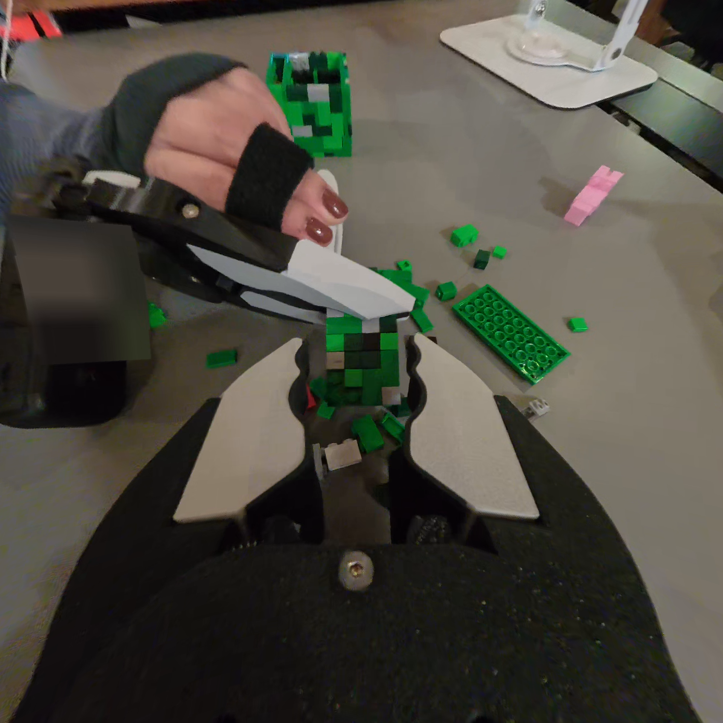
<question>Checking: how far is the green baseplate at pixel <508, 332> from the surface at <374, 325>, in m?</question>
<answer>0.095m</answer>
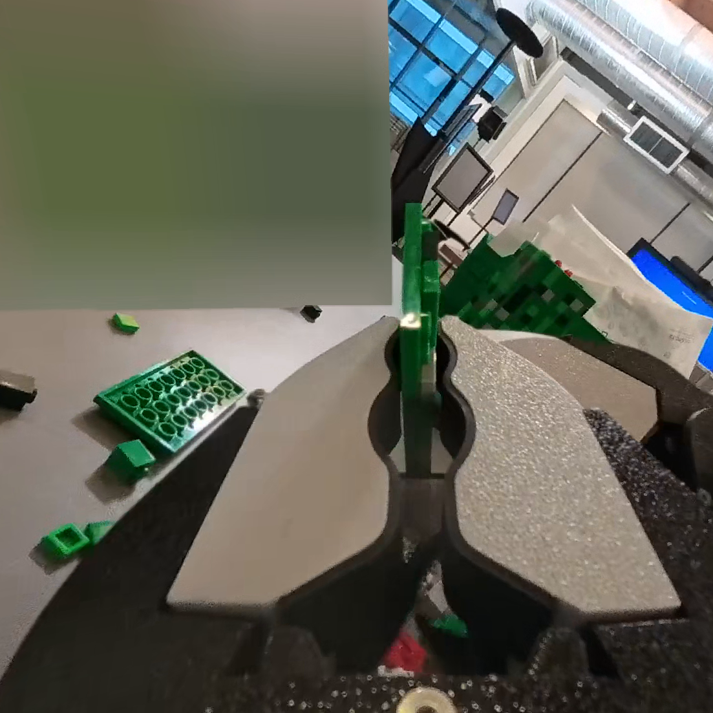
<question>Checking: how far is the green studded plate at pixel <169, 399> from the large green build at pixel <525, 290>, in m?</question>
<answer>0.262m</answer>
